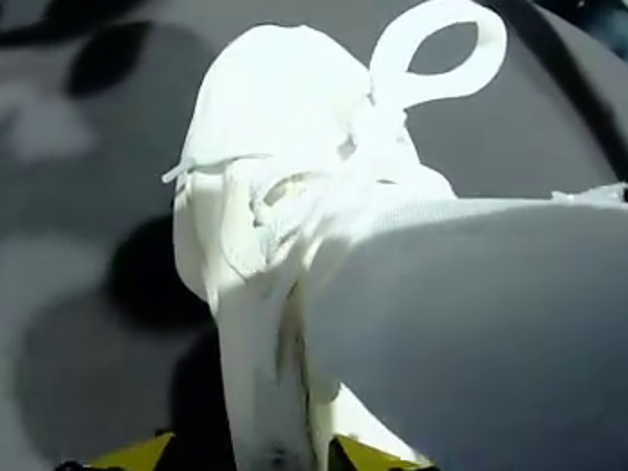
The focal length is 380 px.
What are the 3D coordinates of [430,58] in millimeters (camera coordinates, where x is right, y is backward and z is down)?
(83, -240, -126)

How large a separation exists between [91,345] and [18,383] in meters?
0.045

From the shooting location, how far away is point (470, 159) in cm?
22.4

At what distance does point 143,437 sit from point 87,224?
4.06 inches

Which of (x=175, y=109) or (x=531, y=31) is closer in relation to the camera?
(x=175, y=109)

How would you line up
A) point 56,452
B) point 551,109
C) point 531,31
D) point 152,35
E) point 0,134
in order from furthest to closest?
point 531,31
point 551,109
point 152,35
point 0,134
point 56,452

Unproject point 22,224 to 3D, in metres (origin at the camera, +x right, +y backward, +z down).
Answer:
(-0.141, -0.149, -0.012)

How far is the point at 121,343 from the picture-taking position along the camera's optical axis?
0.489ft

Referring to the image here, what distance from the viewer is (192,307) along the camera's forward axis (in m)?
0.161

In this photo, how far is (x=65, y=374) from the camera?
0.453ft

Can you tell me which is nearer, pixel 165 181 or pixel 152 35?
pixel 165 181

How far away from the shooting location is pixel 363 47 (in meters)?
0.226

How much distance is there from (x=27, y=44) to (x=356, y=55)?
8.26 inches

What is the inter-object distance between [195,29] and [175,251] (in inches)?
5.45

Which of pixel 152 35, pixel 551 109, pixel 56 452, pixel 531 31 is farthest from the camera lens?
pixel 531 31

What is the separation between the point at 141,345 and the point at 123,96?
131 mm

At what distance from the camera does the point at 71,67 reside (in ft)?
0.573

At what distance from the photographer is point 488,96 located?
24.7 centimetres

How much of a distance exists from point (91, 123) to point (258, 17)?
4.76 inches

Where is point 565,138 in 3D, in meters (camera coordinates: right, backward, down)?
(0.213, -0.267, -0.091)

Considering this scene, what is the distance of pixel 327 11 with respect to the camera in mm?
228

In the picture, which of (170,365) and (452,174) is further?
(452,174)

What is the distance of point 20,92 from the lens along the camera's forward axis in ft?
0.537
